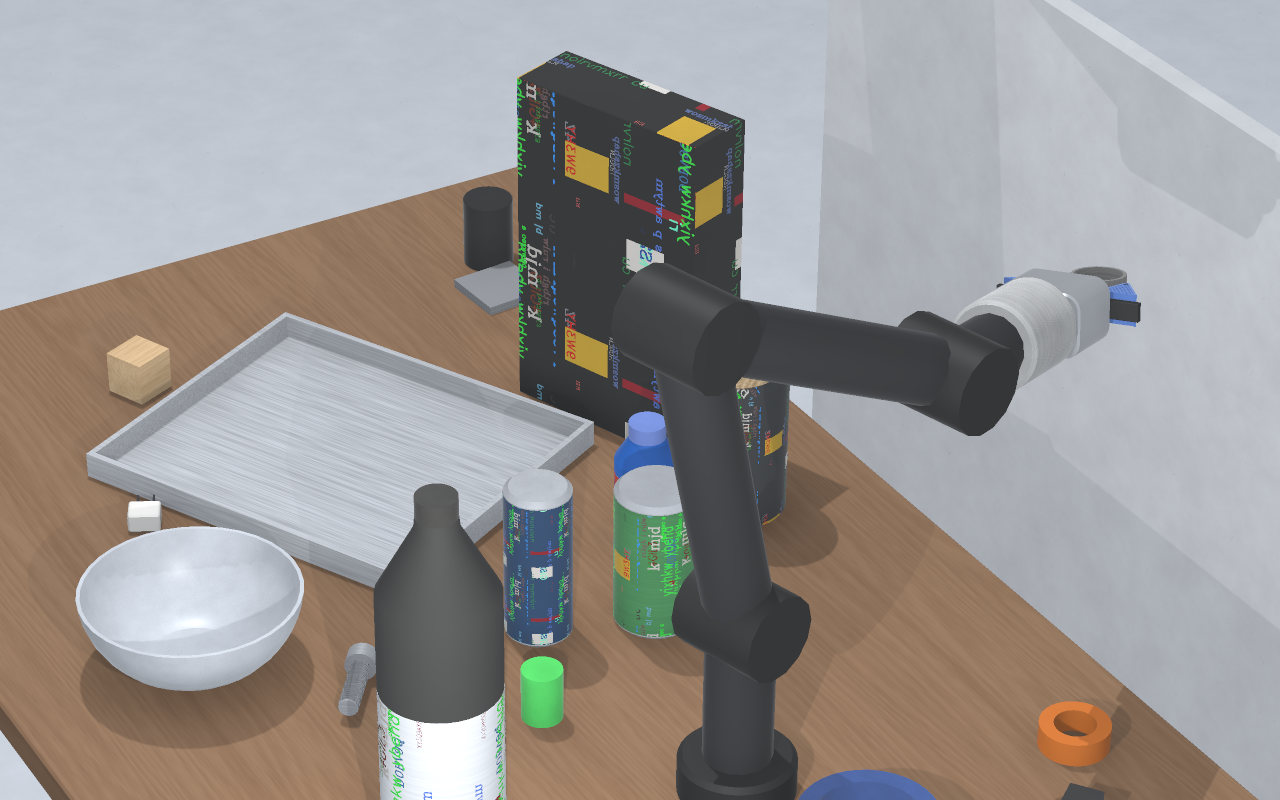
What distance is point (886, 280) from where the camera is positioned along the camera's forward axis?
368.2 cm

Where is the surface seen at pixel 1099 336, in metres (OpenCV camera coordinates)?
(0.338, -0.047, 2.761)

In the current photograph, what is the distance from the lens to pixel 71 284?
4.69 meters

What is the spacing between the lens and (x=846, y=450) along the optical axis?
3.11 m

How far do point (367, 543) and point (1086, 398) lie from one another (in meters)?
0.78

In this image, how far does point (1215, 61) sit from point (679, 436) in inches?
113.50

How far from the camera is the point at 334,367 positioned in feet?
10.51

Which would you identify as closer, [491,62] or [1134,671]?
[1134,671]

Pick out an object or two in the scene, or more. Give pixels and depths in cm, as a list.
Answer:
- bolt [356, 676]: 280.5 cm
- tile [492, 287]: 330.9 cm

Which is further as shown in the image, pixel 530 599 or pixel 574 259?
pixel 574 259

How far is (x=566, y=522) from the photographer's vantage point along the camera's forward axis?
9.243ft

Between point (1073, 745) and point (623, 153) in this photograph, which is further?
point (623, 153)

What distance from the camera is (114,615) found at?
2.86 meters

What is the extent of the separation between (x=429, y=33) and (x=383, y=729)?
281.4 centimetres

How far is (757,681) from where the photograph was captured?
2619 mm

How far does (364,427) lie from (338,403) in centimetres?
4.4

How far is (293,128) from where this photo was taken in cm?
503.7

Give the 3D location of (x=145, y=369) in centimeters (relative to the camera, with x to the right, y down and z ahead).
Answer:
(-41.5, -2.6, 314.4)
